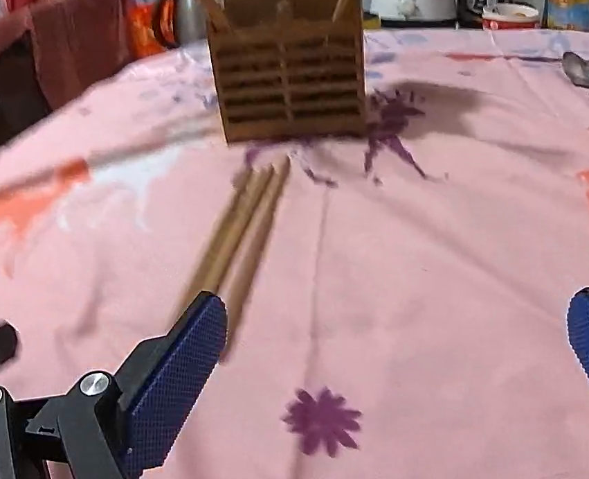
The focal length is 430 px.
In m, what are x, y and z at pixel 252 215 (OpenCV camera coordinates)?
(-0.031, -0.017, 0.310)

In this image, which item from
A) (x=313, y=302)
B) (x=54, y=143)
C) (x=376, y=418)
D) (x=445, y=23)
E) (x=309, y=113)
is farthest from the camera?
(x=445, y=23)

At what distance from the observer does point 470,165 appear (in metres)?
0.313

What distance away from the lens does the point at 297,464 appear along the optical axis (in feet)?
0.513

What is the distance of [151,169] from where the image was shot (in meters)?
0.402

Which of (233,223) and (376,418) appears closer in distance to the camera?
(376,418)

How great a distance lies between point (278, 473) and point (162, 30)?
4.012 ft

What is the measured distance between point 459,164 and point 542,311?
0.164 meters

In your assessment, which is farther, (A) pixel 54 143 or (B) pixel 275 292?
(A) pixel 54 143

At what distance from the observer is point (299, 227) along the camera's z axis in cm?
29.2

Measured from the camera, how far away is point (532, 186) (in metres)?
0.275

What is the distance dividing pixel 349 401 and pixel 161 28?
1.201 meters

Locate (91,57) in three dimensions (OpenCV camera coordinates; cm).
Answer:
(-105.7, -82.6, 180.8)

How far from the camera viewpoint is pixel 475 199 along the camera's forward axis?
27.8 centimetres

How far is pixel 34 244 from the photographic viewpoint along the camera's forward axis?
0.324m

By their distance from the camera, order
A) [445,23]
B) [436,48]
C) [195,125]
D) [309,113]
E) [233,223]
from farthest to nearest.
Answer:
[445,23] → [436,48] → [195,125] → [309,113] → [233,223]

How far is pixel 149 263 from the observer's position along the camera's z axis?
28.5 cm

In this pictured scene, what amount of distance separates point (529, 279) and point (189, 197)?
265 mm

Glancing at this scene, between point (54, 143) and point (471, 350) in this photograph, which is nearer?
point (471, 350)

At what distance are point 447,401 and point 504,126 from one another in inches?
11.64

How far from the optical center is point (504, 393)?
161mm

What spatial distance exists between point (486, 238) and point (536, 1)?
0.902 m

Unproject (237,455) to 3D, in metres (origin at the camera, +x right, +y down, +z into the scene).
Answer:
(-0.029, 0.091, 0.163)
